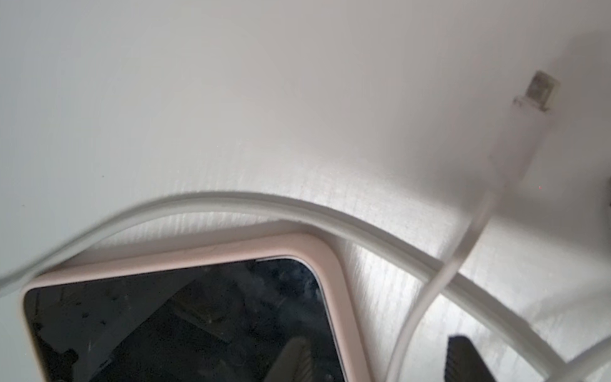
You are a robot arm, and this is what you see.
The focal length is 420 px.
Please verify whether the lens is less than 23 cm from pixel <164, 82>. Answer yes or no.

yes

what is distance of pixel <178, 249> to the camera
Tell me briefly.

About 18.4 cm.

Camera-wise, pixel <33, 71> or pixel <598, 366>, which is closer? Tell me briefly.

That would be pixel <598, 366>.

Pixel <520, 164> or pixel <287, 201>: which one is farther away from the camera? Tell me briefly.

Pixel <287, 201> is the farther one.

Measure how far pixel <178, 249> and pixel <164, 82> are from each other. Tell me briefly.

Best guess: 6.2 cm.

